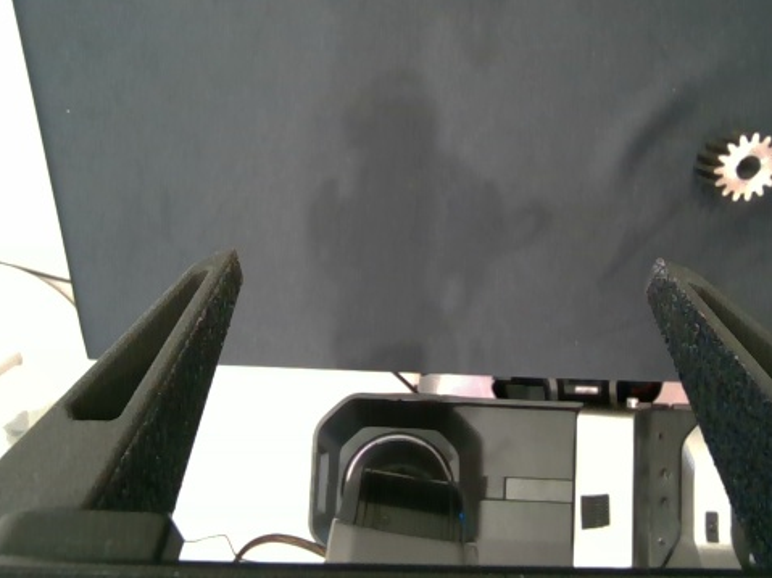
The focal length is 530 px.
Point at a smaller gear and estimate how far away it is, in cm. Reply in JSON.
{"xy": [735, 166], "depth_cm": 33.6}
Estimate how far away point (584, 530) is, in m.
0.460
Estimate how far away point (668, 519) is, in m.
0.465
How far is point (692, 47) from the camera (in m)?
0.327
